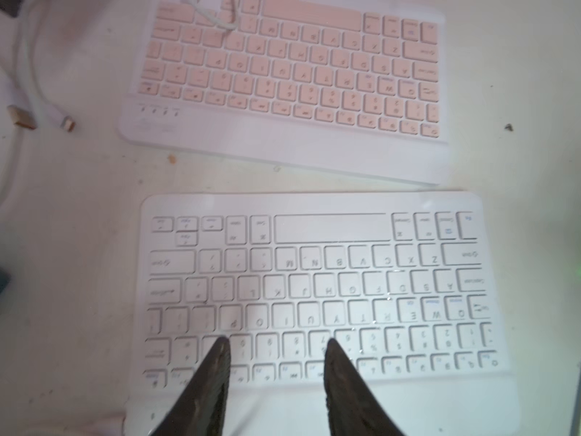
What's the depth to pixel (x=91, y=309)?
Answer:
14.9 centimetres.
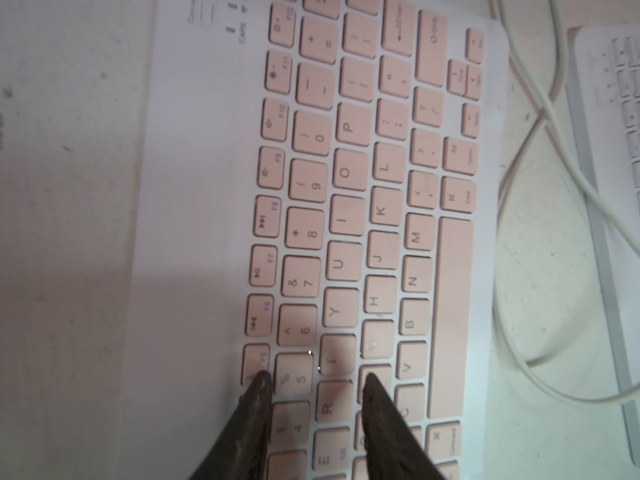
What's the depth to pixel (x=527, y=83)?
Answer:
12.9 centimetres.
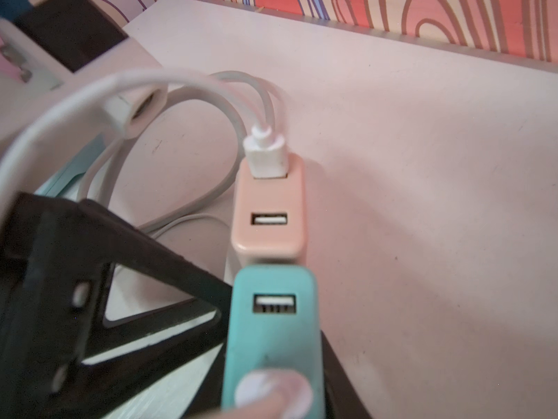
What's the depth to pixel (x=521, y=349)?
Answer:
10.2 centimetres.
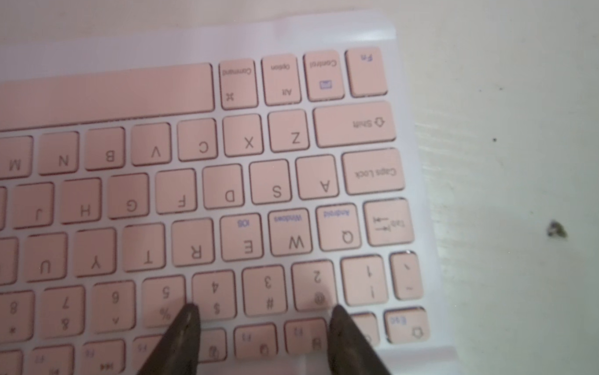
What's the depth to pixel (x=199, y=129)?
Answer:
10.3 centimetres.
